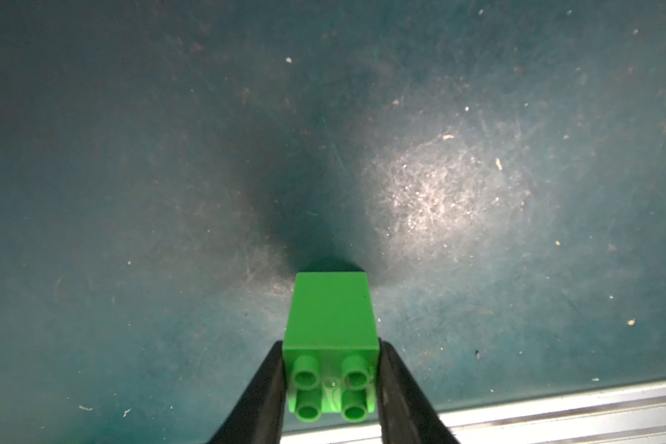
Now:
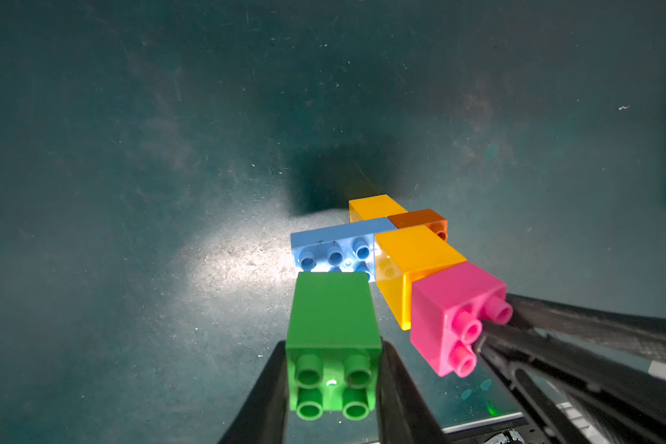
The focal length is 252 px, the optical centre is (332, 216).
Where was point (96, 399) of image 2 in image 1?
[151, 268]
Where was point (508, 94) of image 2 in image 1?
out of view
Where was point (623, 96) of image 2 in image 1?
out of view
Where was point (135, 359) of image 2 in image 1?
[186, 165]
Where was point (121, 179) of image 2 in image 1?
out of view
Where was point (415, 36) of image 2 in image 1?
out of view
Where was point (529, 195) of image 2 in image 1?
out of view
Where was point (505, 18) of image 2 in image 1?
out of view
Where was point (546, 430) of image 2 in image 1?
moved
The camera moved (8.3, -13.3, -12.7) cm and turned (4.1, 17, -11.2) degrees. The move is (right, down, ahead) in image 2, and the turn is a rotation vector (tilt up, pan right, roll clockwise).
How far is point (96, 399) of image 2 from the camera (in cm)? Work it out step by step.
Match in image 1: (151, 268)
Lens distortion: small, but non-square pixels can throw off triangulation
Estimated depth ≈ 21.0 cm
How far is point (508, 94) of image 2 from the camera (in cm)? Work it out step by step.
Match in image 1: out of view, so can't triangulate
Estimated depth ≈ 18.9 cm
